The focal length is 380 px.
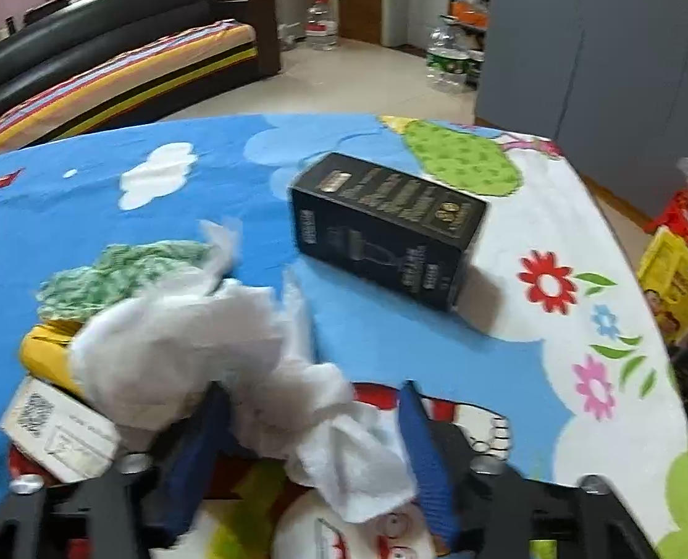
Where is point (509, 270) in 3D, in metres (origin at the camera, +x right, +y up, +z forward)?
(0.087, 0.006, 0.187)

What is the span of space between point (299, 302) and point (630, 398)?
0.165 meters

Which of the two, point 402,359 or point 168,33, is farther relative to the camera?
point 168,33

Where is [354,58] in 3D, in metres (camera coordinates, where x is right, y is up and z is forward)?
(0.101, 1.539, 2.341)

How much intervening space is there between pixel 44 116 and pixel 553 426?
1.930 m

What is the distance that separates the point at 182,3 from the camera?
1.812 metres

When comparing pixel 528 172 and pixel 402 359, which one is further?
pixel 528 172

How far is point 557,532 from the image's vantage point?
0.199 ft

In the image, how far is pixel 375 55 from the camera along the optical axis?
2430mm

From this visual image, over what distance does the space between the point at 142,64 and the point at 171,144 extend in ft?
5.506

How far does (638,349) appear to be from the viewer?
0.499 ft

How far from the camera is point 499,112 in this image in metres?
1.447

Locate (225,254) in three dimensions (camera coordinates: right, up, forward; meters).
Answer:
(-0.058, 0.012, 0.181)

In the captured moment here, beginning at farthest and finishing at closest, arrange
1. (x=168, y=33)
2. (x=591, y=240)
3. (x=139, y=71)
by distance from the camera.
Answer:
1. (x=168, y=33)
2. (x=139, y=71)
3. (x=591, y=240)

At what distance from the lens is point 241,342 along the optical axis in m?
0.097

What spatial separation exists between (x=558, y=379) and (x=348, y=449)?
101 mm

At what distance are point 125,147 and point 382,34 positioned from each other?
2.987m

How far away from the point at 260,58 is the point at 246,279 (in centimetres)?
217.3

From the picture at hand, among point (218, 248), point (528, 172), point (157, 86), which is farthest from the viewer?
point (157, 86)

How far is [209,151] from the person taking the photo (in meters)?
0.267

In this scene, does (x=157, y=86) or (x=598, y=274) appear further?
(x=157, y=86)

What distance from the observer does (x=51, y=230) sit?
0.698ft

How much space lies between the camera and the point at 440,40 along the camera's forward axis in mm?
1786
